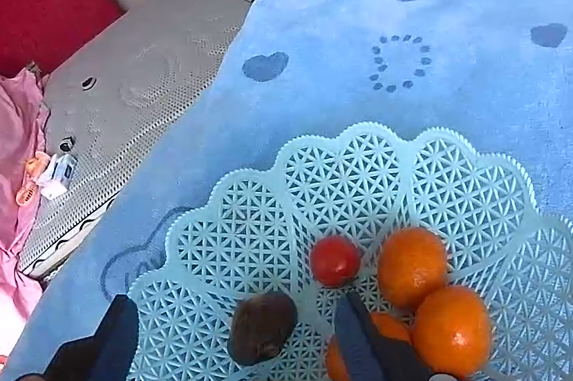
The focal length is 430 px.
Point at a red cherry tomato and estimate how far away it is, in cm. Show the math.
Location: (334, 259)
Edge pixels: (315, 280), (353, 241)
Size in the image = sqrt((353 - 315)^2 + (280 - 241)^2) = 54 px
True size ≈ 2.9 cm
Depth = focal length * true size / size in the image = 430 * 2.9 / 54 = 23.1 cm
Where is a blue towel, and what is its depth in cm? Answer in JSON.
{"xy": [551, 28], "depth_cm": 24.0}
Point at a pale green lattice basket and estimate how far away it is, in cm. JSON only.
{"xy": [378, 180], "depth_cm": 22.3}
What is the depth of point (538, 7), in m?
0.259
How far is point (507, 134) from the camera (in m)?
0.221
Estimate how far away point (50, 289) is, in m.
0.295
